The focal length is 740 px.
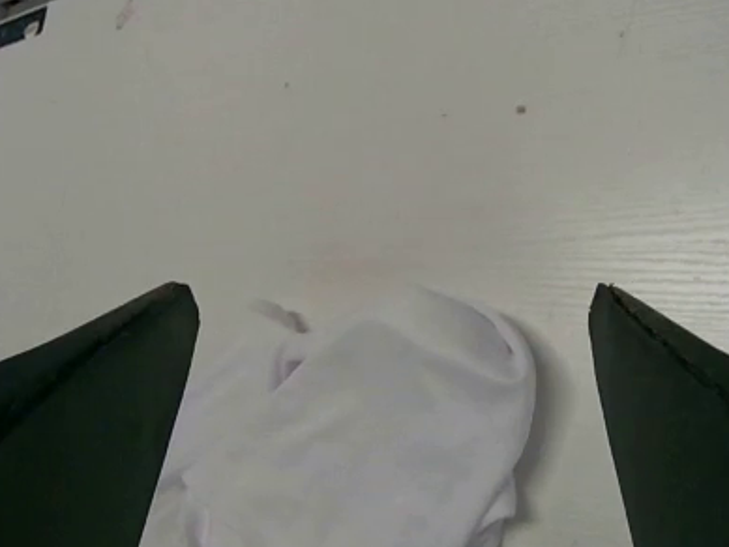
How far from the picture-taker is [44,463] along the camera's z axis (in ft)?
0.314

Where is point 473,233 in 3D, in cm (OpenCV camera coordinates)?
(6.6, -2.5, 44.3)

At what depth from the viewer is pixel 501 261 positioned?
42.8cm

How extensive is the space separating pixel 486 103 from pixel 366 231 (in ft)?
0.381

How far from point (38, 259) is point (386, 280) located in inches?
16.72

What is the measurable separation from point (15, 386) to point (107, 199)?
0.628 metres

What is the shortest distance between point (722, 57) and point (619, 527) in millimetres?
248

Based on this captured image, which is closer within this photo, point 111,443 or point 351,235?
point 111,443

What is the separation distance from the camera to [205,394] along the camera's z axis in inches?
20.33

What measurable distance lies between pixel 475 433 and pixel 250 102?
33.6 centimetres

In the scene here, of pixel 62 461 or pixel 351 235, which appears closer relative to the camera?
pixel 62 461

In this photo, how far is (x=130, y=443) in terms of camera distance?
0.122 meters

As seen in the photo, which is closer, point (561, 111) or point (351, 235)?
point (561, 111)

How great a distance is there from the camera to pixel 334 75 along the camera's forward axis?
538mm

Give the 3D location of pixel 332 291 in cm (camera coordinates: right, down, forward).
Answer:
(-2.1, 1.1, 50.4)

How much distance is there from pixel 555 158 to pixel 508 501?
19.1 centimetres

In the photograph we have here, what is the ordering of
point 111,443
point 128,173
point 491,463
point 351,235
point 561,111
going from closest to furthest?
point 111,443 < point 491,463 < point 561,111 < point 351,235 < point 128,173

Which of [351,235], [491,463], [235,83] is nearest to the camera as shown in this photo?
[491,463]

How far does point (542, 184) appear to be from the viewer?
0.420m

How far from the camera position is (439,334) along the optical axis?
0.398m

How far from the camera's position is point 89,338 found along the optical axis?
113 mm

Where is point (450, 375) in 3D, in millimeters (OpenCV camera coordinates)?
(47, 54, 396)

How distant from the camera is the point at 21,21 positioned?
0.866 m
